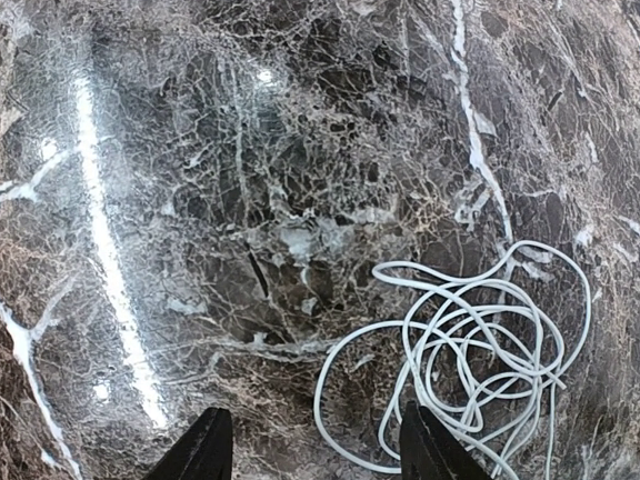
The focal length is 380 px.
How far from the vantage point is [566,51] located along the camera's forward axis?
16.1cm

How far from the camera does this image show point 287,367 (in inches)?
5.50

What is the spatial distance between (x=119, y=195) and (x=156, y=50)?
65 millimetres

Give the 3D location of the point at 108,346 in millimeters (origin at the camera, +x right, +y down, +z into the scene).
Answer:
(-85, 43, 133)

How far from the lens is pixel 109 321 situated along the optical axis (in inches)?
5.27

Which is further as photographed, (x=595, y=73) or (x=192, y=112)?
(x=595, y=73)

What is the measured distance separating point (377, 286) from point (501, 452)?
10.4cm

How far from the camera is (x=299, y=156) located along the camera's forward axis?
14.4 cm

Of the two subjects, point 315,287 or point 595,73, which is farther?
point 595,73

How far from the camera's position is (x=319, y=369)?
0.141 m

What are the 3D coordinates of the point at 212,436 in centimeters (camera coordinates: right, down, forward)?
(-2.5, 4.5, 7.8)

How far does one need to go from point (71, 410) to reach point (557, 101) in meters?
0.270

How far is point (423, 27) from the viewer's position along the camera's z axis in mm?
153

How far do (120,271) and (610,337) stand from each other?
0.234m

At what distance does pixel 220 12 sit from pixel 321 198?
96 mm

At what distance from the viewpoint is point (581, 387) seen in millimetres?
152

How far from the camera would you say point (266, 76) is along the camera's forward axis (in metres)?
0.145

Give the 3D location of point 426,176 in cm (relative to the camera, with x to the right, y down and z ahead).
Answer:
(4.3, -2.6, 14.9)

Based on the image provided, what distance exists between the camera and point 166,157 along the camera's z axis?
139 mm

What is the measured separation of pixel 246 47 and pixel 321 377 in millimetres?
134
